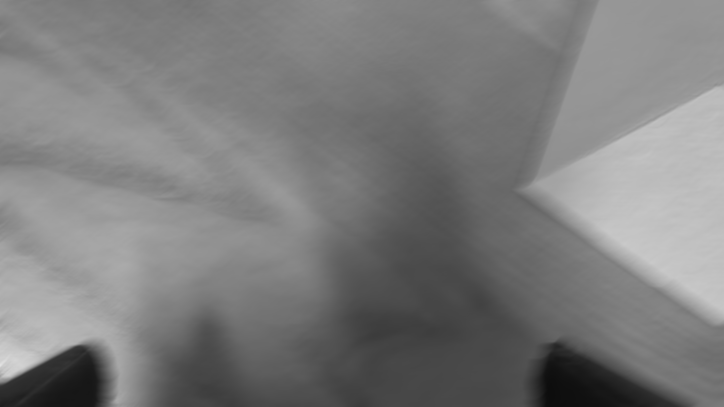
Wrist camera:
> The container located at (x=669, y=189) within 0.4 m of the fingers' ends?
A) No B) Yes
B
